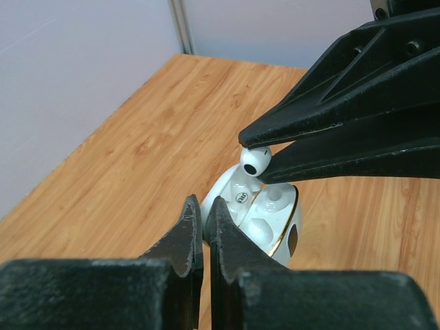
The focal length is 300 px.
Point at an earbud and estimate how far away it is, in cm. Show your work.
Position in the image: (256, 160)
Endpoints: (240, 161), (269, 161)
Apparent span = 269 − 240 = 29 px
Real span ≈ 1.4 cm
Distance = focal length × real span ÷ apparent span = 300 × 1.4 ÷ 29 = 14.5 cm
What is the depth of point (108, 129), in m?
0.690
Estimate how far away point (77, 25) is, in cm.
59.0
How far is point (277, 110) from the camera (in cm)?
14.8
